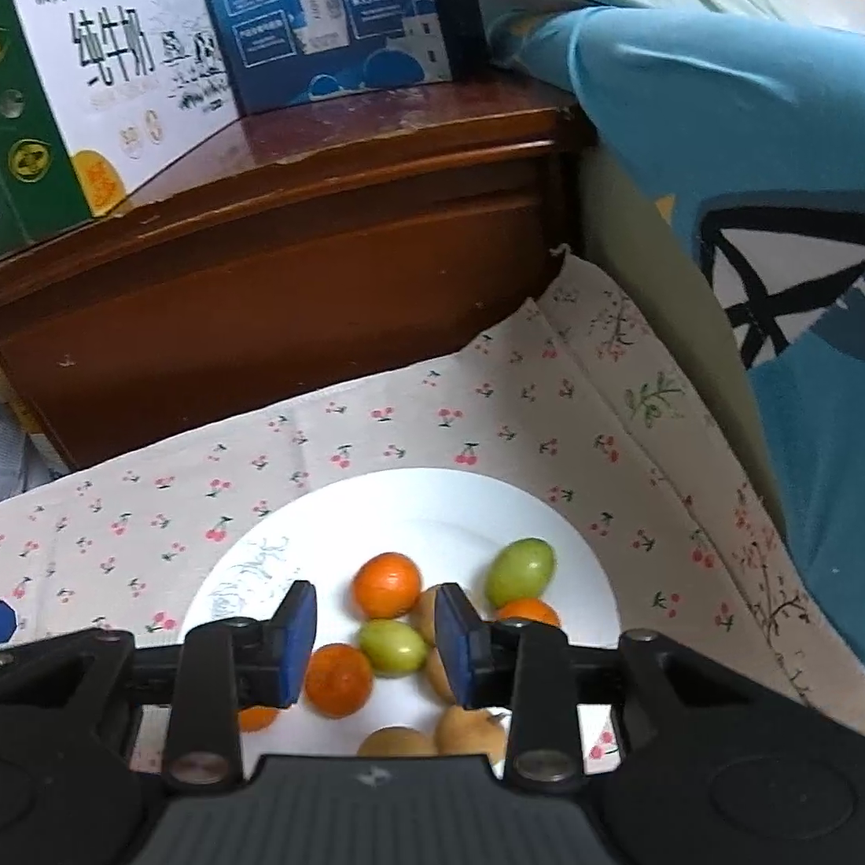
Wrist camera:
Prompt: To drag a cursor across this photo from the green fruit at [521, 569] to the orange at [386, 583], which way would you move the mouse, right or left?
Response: left

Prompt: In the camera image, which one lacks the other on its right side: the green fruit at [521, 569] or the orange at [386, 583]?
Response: the green fruit

